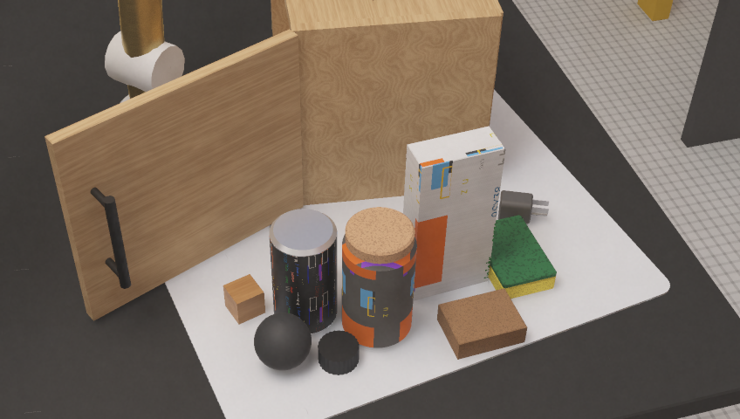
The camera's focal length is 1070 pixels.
> Seen from the camera, which is farther off, the charger at x=520, y=205 or the can at x=304, y=267?
the charger
> More than 61 cm between the camera and the surface at x=311, y=279?
yes
> How far into the scene is the surface at x=349, y=114, counting from the camera? Roughly is fine.
~117 cm
> Let me know the depth of the cap at x=338, y=353. Roughly is fine.
~106 cm
> what's the real distance the surface at x=205, y=241 to the surface at x=72, y=155
Roughly is fine.
~22 cm
